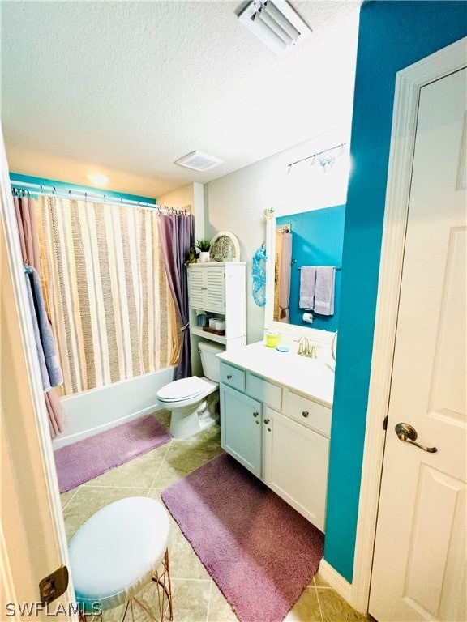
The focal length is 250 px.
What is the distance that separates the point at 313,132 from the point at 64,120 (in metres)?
1.54

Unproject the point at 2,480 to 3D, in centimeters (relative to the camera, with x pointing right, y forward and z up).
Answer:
(-38, 41, -28)

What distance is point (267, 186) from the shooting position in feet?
6.55

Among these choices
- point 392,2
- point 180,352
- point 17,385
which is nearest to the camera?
point 17,385

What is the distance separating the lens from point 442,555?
824mm

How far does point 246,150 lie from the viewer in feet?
6.08

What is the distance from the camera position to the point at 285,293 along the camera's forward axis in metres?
1.92

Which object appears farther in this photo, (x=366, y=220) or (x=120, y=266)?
(x=120, y=266)

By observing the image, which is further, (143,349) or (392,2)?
(143,349)

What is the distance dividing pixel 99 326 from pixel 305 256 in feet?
6.13

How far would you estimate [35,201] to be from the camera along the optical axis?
1826mm

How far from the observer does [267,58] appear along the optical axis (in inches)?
42.0

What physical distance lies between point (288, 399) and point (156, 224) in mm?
2030

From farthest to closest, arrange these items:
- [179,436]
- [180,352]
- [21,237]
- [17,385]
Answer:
[180,352] > [179,436] > [21,237] > [17,385]

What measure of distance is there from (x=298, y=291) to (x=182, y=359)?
1519 millimetres

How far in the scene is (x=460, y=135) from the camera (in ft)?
2.30

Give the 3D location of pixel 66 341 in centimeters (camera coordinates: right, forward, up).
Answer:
(-140, 207, -25)

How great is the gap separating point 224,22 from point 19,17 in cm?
73

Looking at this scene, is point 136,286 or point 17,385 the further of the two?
point 136,286

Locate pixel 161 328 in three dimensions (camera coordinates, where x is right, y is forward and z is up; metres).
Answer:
(-0.76, 2.62, -0.19)

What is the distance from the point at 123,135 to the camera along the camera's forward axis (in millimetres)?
1647

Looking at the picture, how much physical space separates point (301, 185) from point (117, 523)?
2.14 m

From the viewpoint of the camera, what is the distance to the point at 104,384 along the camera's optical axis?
2.30 metres
